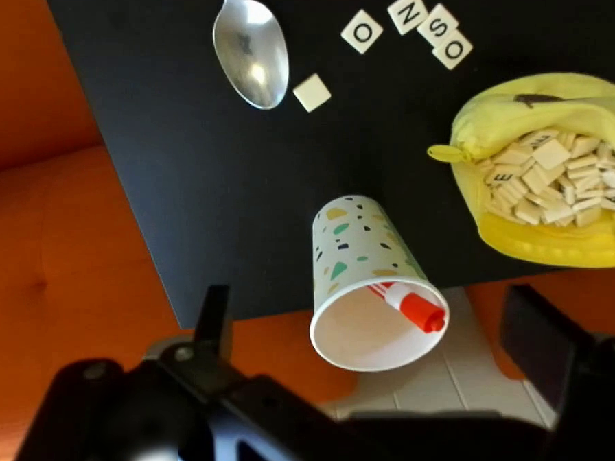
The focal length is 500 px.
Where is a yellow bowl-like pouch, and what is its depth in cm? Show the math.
Location: (560, 254)
Endpoints: (545, 73), (545, 264)
Span in pixels = 264 - 73 = 191 px
Real span ≈ 13.7 cm
Distance = focal length × real span / span in pixels = 500 × 13.7 / 191 = 35.9 cm
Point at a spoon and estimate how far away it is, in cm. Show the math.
Location: (252, 55)
Endpoints: (217, 58), (284, 39)
Span in pixels = √((284 - 217)² + (58 - 39)²) = 70 px
Real span ≈ 4.2 cm
Distance = focal length × real span / span in pixels = 500 × 4.2 / 70 = 30.0 cm
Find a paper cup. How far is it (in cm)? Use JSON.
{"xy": [356, 254], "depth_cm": 31.2}
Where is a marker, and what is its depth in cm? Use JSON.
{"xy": [416, 307], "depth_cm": 30.9}
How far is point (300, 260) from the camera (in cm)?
42.4
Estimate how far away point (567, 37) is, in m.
0.320
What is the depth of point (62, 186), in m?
0.760
